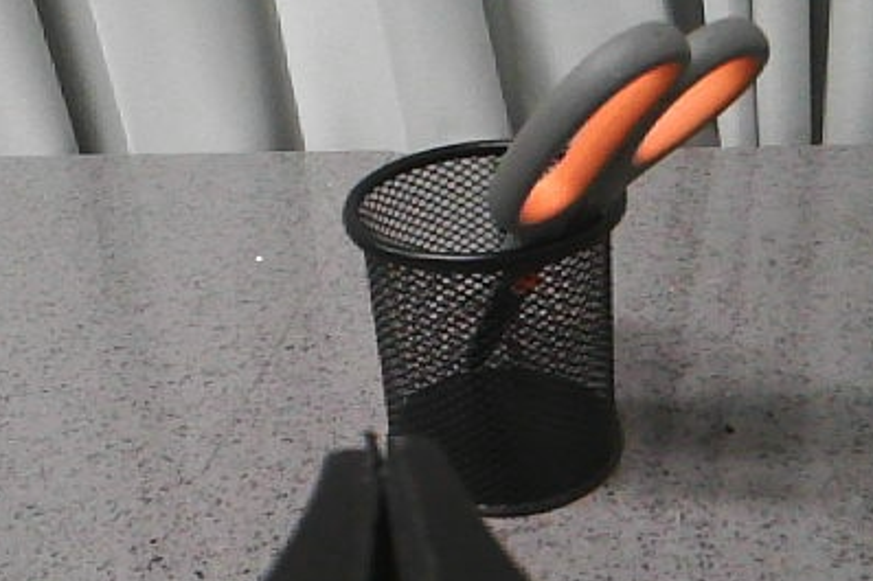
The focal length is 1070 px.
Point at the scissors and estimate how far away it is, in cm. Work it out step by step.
Location: (652, 86)
Opposite edges: (501, 226), (726, 17)
Apparent span = √((726 - 501)² + (226 - 17)²) = 307 px
Actual span ≈ 7.9 cm
Distance = focal length × actual span / apparent span = 1070 × 7.9 / 307 = 27.5 cm
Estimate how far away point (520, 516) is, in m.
0.341
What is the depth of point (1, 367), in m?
0.461
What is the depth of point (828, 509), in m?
0.329
